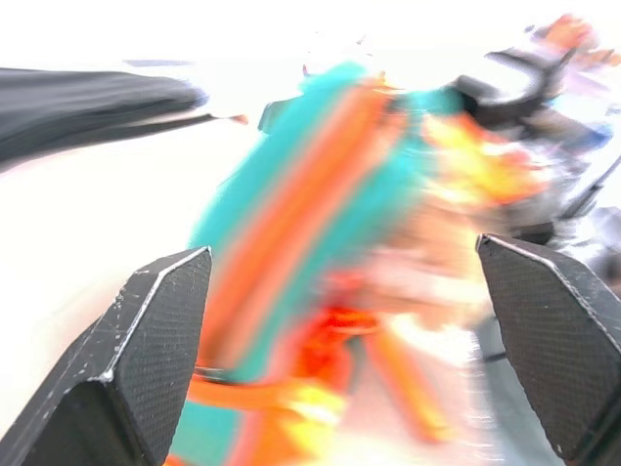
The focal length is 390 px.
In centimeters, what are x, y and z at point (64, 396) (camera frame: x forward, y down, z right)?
(5.4, 2.3, -3.5)

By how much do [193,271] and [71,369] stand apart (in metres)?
0.035

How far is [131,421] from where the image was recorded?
6.0 cm

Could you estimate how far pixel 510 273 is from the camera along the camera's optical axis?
0.088 meters

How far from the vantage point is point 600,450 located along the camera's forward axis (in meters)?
0.061

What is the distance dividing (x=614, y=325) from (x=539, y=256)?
21 mm

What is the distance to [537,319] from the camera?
0.076m

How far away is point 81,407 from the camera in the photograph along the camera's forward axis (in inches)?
2.16

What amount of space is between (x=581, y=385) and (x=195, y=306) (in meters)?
0.078

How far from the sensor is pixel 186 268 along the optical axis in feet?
0.276

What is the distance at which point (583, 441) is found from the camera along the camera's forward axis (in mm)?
63

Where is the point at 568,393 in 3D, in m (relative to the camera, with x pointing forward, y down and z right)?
(0.067, 0.028, 0.045)

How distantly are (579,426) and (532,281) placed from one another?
0.027m

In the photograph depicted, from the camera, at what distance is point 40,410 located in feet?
0.178

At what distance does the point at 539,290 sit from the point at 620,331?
0.017 metres

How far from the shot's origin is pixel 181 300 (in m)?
0.081

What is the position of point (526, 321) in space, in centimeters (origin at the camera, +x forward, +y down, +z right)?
(8.0, 1.9, 4.5)
